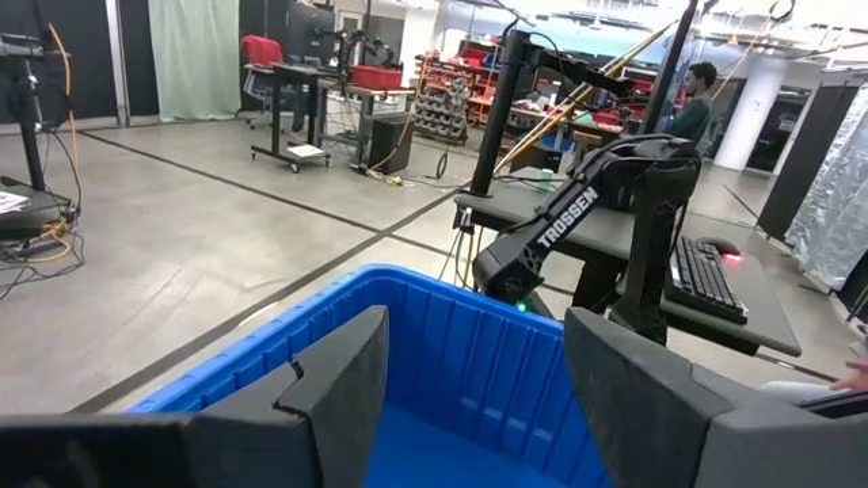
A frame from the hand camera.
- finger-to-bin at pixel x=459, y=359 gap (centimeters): 44.1
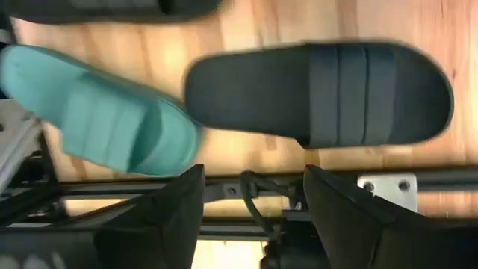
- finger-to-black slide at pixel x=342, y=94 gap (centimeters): 11.3
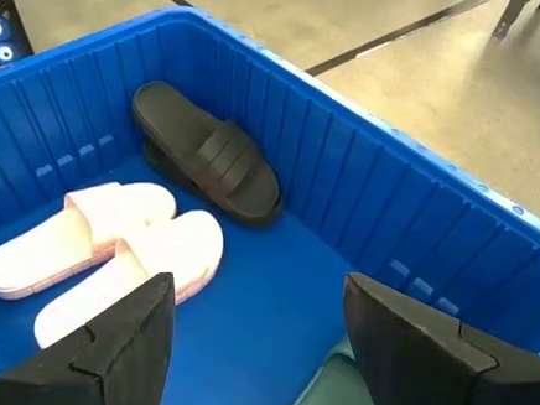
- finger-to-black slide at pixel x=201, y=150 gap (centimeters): 40.5
